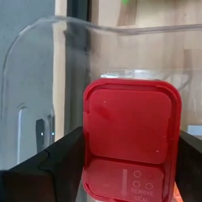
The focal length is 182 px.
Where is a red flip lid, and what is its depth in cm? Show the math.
Location: (132, 121)
Endpoints: (84, 139), (178, 141)
Apparent size = sqrt((178 - 84)^2 + (141 - 139)^2) = 94 px
Real size ≈ 4.6 cm
Depth = focal length * real size / apparent size = 182 * 4.6 / 94 = 8.9 cm
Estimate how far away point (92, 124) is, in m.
0.092
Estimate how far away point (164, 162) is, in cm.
8.6
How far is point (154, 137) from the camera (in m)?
0.085
